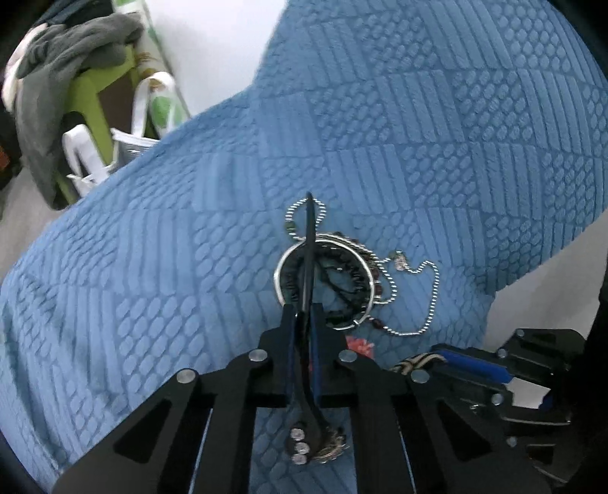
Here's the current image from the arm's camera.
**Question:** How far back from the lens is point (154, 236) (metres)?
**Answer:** 0.135 metres

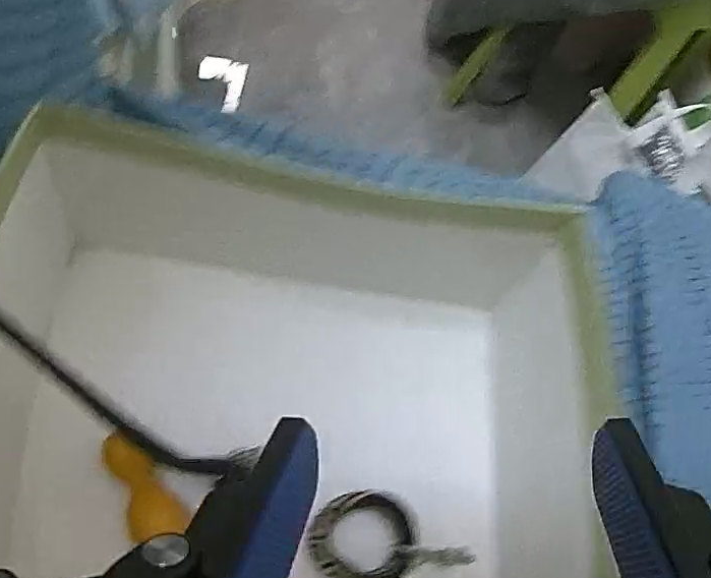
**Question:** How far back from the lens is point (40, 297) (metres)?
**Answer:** 0.265 metres

